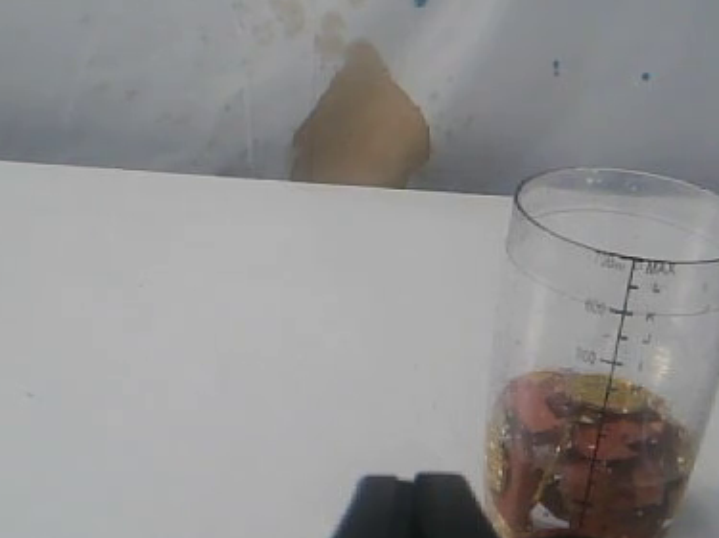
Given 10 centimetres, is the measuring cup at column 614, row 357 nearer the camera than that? No
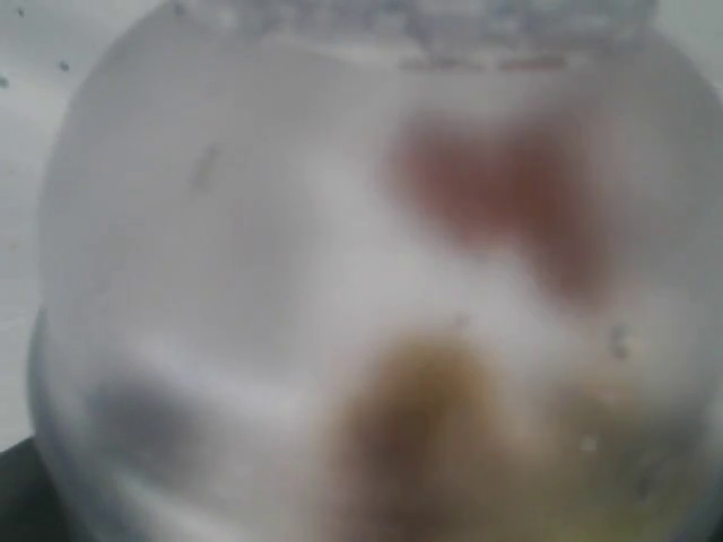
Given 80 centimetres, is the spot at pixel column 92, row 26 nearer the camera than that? Yes
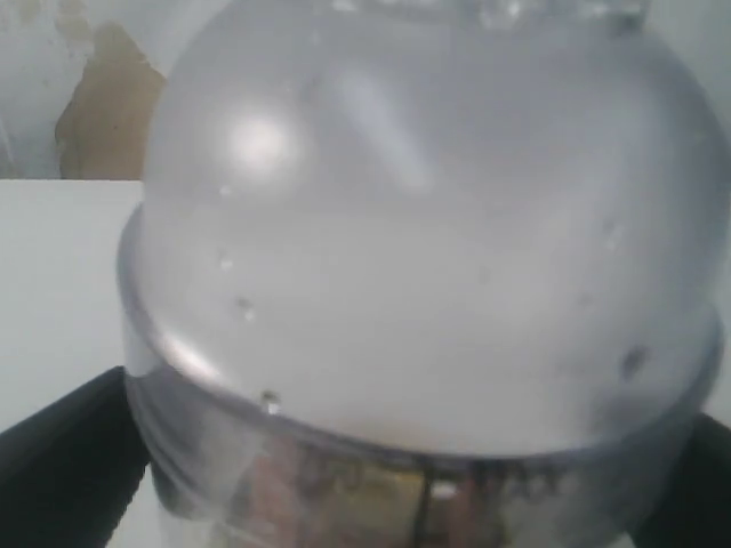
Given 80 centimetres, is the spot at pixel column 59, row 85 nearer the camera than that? Yes
